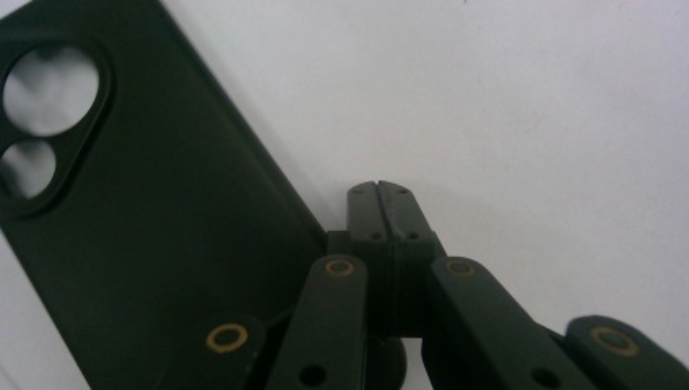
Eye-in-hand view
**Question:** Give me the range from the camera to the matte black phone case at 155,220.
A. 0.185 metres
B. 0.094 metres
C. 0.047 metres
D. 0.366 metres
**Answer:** B

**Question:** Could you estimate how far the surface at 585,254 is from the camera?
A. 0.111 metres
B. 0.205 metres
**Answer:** A

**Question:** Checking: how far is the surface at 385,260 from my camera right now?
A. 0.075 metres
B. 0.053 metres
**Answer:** A

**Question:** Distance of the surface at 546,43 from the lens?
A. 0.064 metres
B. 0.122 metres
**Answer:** B

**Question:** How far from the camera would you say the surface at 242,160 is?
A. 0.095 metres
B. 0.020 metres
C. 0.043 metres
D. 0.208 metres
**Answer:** A

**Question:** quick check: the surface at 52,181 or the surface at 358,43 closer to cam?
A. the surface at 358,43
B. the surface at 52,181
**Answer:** B

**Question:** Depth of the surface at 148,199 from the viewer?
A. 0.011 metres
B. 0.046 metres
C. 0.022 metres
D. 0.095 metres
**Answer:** D

